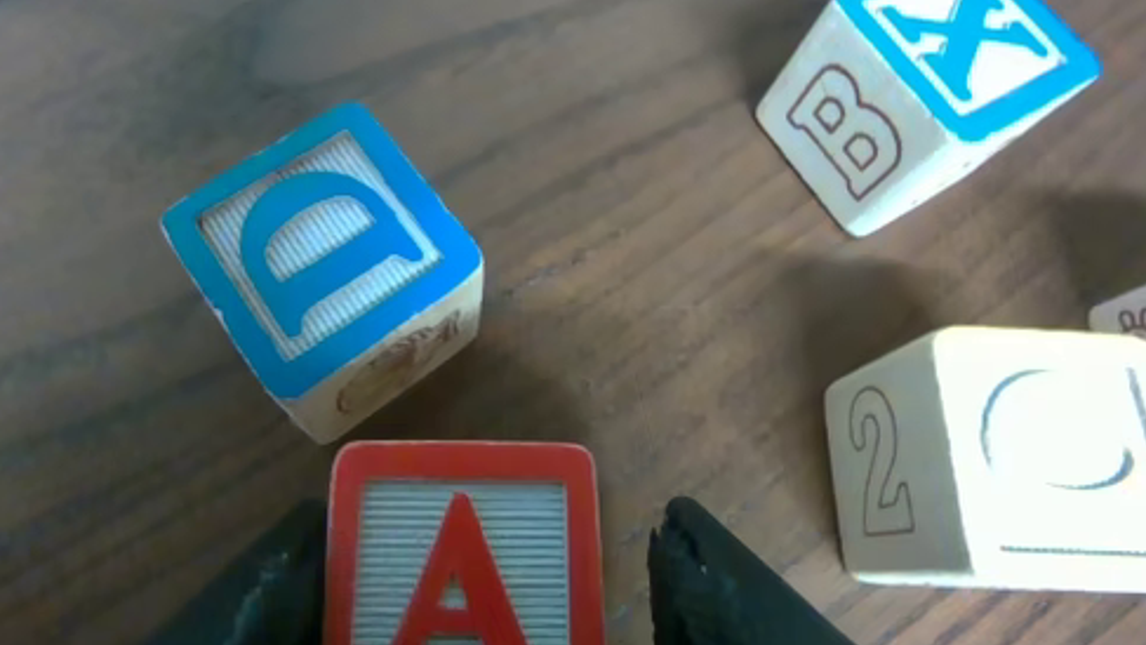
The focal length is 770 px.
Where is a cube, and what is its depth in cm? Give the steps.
Location: (1017, 483)
Edges: (1020, 586), (1026, 329)
Apparent span = sqrt((1026 - 1020)^2 + (586 - 329)^2) = 257 px
Actual span ≈ 3.0 cm
Depth = focal length * actual span / apparent span = 770 * 3.0 / 257 = 9.0 cm
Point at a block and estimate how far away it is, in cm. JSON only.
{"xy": [935, 62], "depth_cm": 10.8}
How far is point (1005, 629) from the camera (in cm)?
10.9
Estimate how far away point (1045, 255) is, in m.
0.133
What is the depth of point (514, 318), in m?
0.122
